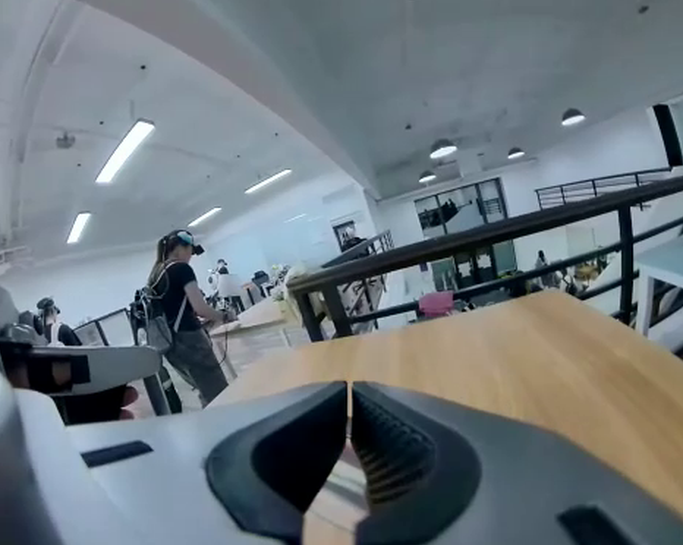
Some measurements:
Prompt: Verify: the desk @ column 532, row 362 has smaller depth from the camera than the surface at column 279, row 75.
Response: Yes

